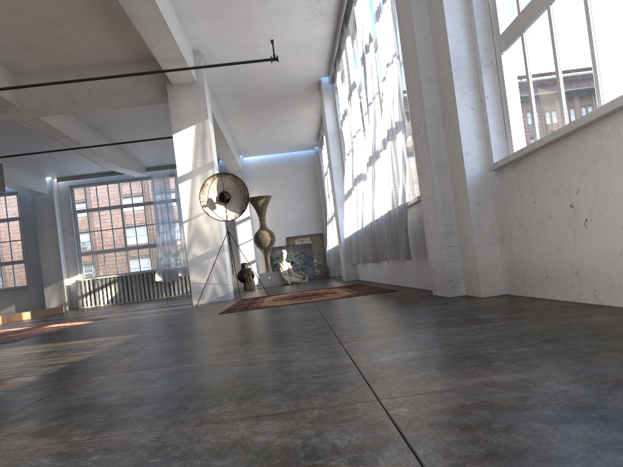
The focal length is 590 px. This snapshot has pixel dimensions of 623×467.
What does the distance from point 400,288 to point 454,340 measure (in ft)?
13.6

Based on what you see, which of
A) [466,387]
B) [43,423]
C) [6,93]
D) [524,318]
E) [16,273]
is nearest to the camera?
[466,387]

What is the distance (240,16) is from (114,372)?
6.86 m

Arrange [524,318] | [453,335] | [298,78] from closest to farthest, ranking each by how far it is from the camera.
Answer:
1. [453,335]
2. [524,318]
3. [298,78]

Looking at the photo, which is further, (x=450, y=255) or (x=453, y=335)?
(x=450, y=255)

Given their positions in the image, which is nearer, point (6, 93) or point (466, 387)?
point (466, 387)

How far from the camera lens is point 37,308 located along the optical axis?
1781 centimetres

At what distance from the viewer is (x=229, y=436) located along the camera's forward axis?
1255 millimetres

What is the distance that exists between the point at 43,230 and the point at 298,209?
7.59m

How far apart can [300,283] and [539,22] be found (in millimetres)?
11104

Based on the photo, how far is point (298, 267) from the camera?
1789 centimetres

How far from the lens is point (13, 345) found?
511cm

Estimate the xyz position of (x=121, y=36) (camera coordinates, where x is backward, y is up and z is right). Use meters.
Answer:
(-8.55, 2.81, -2.72)

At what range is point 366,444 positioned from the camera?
1.07 m

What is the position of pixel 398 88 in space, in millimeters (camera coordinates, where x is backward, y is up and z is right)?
(-5463, 1348, 804)

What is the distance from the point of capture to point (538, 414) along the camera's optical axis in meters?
1.12

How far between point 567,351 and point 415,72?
3180mm

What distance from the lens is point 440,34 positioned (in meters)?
4.16

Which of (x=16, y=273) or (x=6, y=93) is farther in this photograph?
(x=16, y=273)

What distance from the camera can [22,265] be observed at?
58.5 ft

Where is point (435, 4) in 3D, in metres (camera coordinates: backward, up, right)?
(-4.19, 1.62, 0.88)

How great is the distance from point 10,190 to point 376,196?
1492cm

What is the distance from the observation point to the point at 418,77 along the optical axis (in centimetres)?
440
